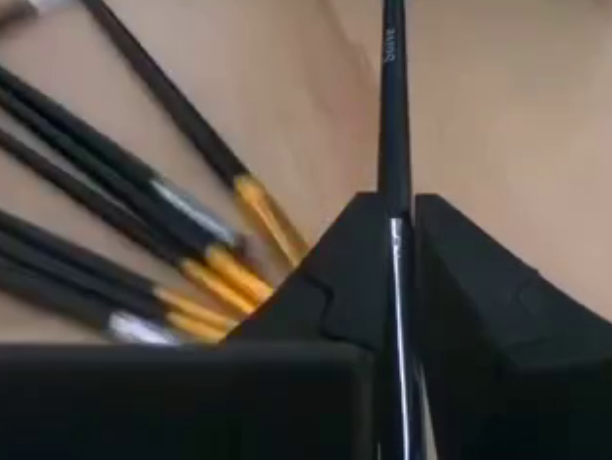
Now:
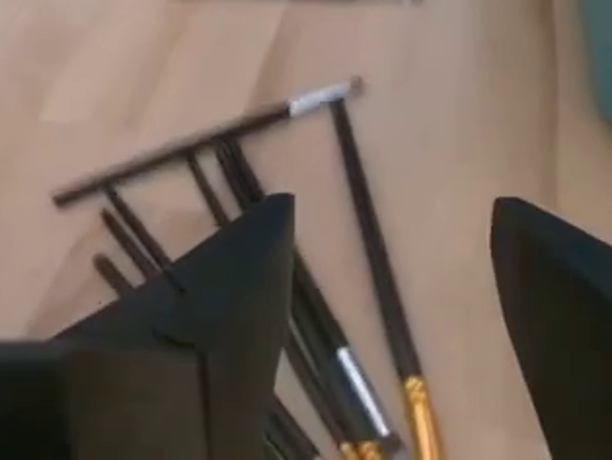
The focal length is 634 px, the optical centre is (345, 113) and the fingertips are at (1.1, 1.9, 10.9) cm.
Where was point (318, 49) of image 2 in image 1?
out of view
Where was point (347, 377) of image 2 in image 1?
[167, 201]
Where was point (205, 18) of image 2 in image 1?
out of view
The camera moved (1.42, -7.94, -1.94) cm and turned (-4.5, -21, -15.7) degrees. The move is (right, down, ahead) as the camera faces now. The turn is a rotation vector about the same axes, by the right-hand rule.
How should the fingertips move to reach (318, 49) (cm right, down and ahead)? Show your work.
In image 1: out of view, so can't triangulate
Estimated depth ≈ 31.5 cm
Right of the camera = (x - centre x) * depth / focal length = (318 - 345) * 31.5 / 634 = -1.3 cm
Down from the camera = (y - centre y) * depth / focal length = (49 - 113) * 31.5 / 634 = -3.2 cm
From the fingertips = (right, down, depth) - fingertips = (-1.3, -3.2, 31.5) - (1.1, 1.9, 10.9) = (-2.4, -5.1, 20.6) cm
Is that point where the fingertips would close? no
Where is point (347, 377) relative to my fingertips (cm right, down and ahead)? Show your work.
In image 1: (167, 201)
Lens distortion: small
Corrected for the turn = (167, 201) rotated by (4.5, 21, 15.7) degrees = (392, 130)
Shift in y = 130 - 377 = -247 px
Pixels from centre = 130 - 113 = 17 px
Depth = (focal length * move down - pixels from centre * move ahead) / shift = (634 * (-7.94) - 17 * (-1.94)) / (-247) = (-5033.96 - (-32.98)) / (-247) = -5000.98 / (-247) = 20.2 cm
Right of the camera = (x - centre x) * depth / focal length = (347 - 345) * 20.2 / 634 = 0.1 cm
Down from the camera = (y - centre y) * depth / focal length = (377 - 113) * 20.2 / 634 = 8.4 cm
From the fingertips = (right, down, depth) - fingertips = (0.1, 8.4, 20.2) - (1.1, 1.9, 10.9) = (-1.0, 6.5, 9.3) cm
Is that point where the fingertips would close? no
